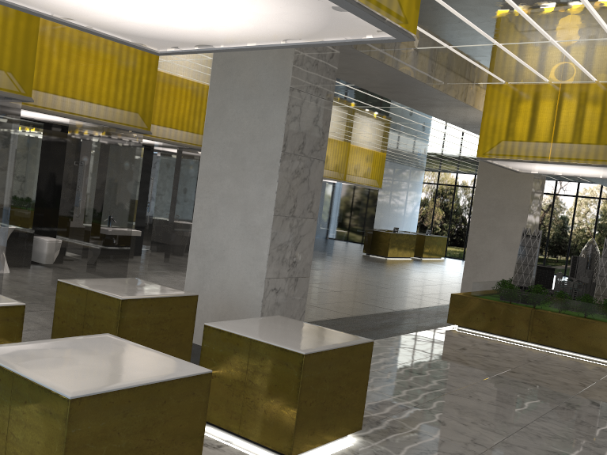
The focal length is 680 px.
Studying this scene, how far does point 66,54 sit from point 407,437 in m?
10.6

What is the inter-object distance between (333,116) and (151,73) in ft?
34.7

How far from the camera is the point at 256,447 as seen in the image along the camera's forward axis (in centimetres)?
721

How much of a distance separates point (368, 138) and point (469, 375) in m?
21.2

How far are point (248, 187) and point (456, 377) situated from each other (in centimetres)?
479

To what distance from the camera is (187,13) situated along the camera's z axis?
5.87 meters

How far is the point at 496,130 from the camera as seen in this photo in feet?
56.2

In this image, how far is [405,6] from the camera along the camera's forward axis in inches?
235

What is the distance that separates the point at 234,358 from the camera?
7256 millimetres

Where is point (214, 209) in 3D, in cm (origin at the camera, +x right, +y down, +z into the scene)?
(-148, -30, 1133)

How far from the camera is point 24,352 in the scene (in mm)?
5067

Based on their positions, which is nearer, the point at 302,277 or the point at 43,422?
the point at 43,422

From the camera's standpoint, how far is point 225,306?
11140 millimetres

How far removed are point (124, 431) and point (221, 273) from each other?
6.49 meters

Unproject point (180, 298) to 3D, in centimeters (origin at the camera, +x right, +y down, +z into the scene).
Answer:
(-168, 98, 913)

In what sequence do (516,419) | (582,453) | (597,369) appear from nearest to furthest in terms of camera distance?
(582,453) → (516,419) → (597,369)

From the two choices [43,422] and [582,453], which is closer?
[43,422]

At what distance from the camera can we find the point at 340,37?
20.9ft

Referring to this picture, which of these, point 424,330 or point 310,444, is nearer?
point 310,444

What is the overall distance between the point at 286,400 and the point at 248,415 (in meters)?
0.51

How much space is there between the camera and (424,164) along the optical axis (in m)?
45.2

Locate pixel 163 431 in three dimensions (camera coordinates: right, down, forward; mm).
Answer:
(-1074, 1579, 5125)

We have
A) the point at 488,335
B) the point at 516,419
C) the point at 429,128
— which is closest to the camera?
the point at 516,419
